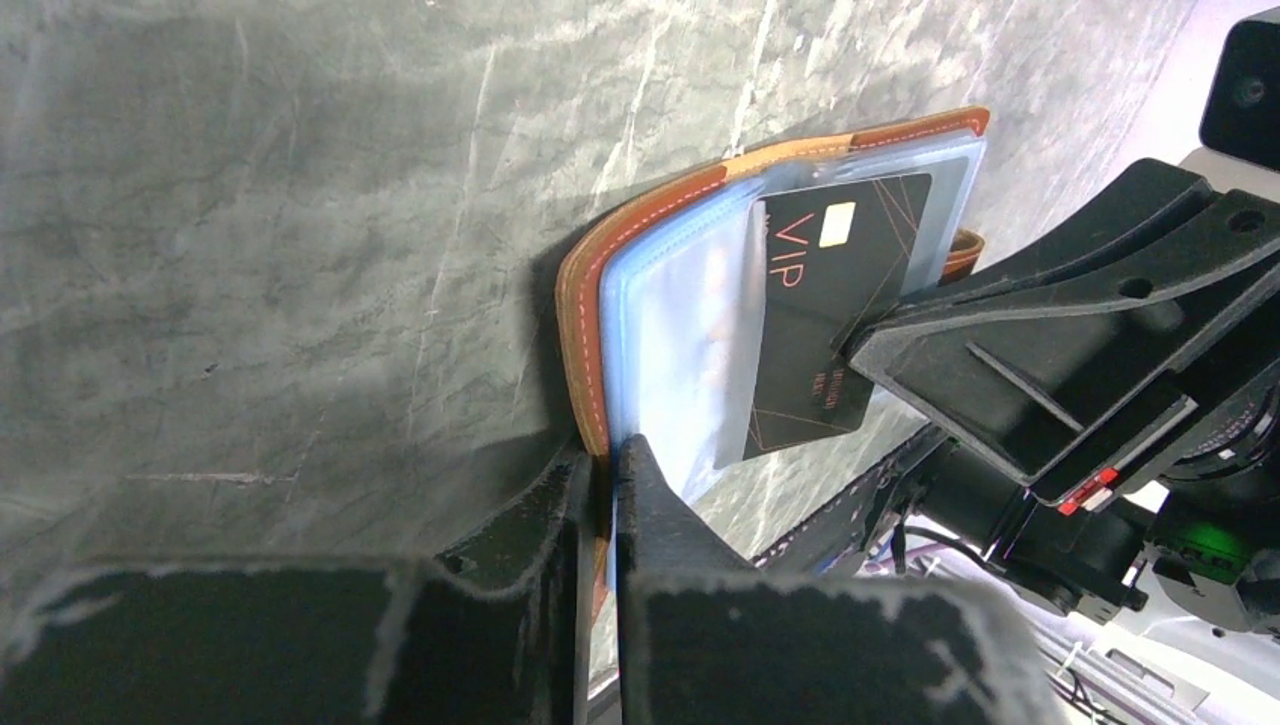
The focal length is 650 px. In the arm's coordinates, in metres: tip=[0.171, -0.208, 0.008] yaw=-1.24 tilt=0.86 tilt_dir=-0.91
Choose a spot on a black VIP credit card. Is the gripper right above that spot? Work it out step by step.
Black VIP credit card: pixel (841, 227)
Where the gripper would land: (590, 429)
Gap right in the image ~ 0.071 m
Gap up in the image ~ 0.034 m
Image right, in the arm's axes = (cos(yaw), sin(yaw)) = (cos(-1.24), sin(-1.24)) = (0.325, -0.946)
Image up, in the arm's axes = (-sin(yaw), cos(yaw)) = (0.946, 0.325)
Move = gap right * image right + gap up * image up = 0.071 * (0.325, -0.946) + 0.034 * (0.946, 0.325) = (0.055, -0.056) m
New position = tip + move = (0.171, -0.208) + (0.055, -0.056) = (0.226, -0.264) m
Distance to move = sqrt(0.055**2 + (-0.056)**2) = 0.078 m
Lined up (within 0.02 m)? 0.078 >= 0.02, so no
